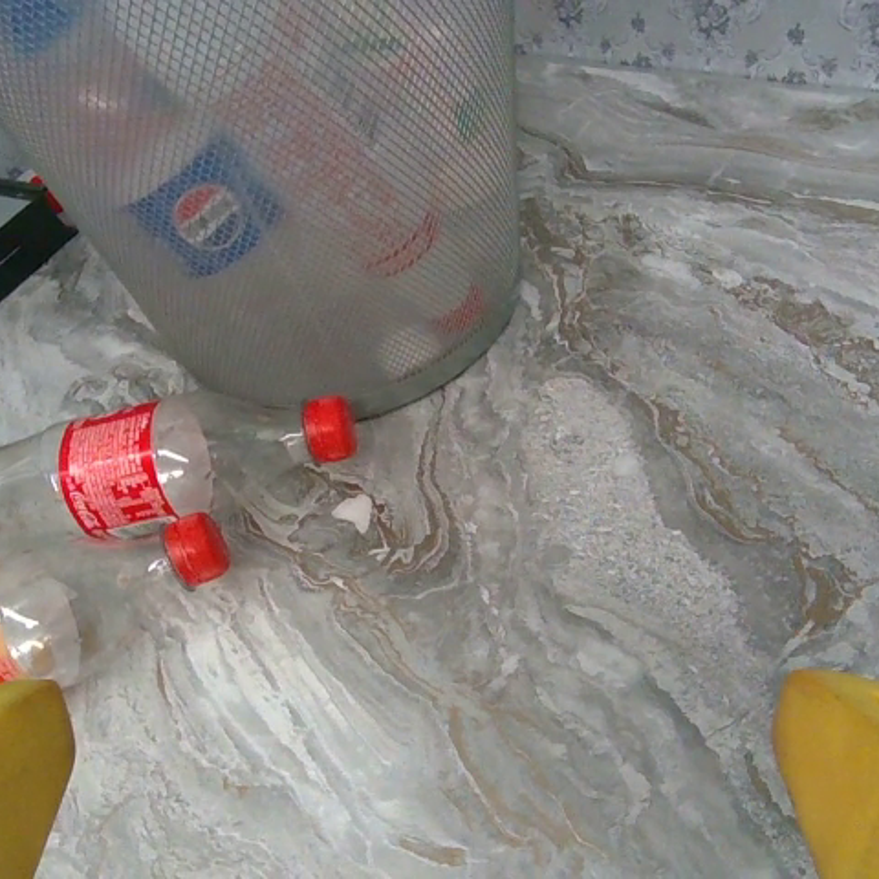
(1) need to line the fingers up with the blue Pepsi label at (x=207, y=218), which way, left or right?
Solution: left
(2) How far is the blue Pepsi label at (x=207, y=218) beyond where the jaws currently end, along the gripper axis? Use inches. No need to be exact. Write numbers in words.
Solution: eight inches
